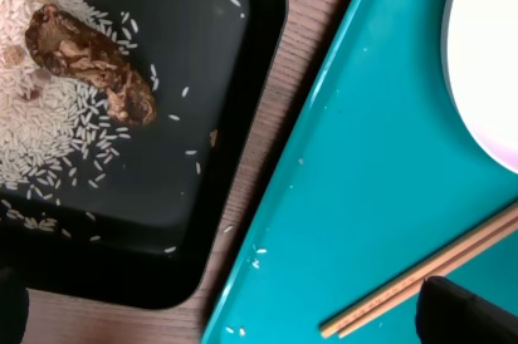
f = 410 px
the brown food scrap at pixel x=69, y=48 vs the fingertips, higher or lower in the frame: higher
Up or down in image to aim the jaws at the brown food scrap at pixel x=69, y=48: up
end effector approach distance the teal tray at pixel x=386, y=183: 14.6 cm
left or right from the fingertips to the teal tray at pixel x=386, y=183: right
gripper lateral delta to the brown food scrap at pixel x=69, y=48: 7.0 cm to the left
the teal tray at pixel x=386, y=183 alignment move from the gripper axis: 10.1 cm to the right; 5.8 cm down
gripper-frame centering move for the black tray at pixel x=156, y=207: 3.9 cm to the left; 6.6 cm down
